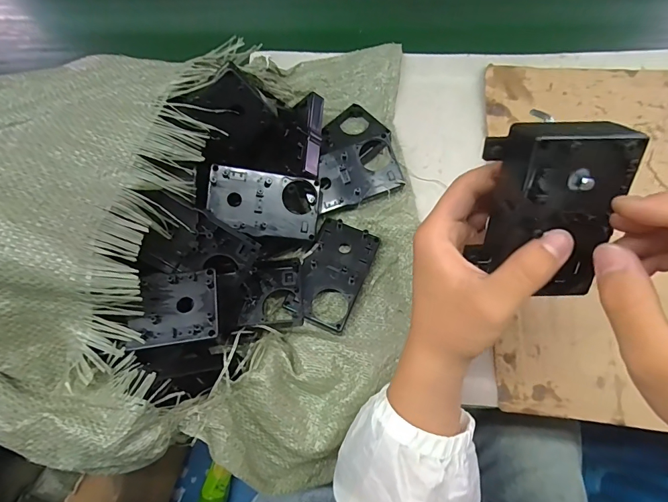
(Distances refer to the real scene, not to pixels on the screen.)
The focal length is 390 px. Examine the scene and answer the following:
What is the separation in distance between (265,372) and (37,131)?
0.804 feet

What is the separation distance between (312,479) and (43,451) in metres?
0.219

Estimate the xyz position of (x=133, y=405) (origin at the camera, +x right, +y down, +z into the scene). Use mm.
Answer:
(-126, 97, 243)

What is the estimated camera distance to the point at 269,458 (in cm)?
32.9

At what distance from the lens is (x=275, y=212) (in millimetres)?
355

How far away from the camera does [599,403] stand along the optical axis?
0.317 m

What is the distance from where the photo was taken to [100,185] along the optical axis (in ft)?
0.918

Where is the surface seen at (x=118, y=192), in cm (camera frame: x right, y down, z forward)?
(-15.9, -4.3, 28.5)

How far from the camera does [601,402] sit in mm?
317

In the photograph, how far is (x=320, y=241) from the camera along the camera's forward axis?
1.225 ft

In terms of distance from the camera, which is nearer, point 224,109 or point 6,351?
point 6,351

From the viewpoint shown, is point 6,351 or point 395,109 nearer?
point 6,351

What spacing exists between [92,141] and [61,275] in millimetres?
108

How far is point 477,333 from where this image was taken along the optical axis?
23.0 centimetres

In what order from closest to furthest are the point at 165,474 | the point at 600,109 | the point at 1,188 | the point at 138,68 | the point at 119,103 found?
the point at 1,188
the point at 119,103
the point at 138,68
the point at 600,109
the point at 165,474

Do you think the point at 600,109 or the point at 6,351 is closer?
the point at 6,351

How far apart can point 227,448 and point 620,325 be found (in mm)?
263

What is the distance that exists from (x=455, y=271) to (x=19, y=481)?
3.024 ft

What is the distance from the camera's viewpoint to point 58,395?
0.889 ft

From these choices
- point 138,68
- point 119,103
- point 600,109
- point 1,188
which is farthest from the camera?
point 600,109

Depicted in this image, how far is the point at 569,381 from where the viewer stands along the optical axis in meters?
0.325

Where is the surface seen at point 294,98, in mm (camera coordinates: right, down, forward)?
(-46, -177, 447)

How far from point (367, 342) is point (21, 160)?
29.3 cm
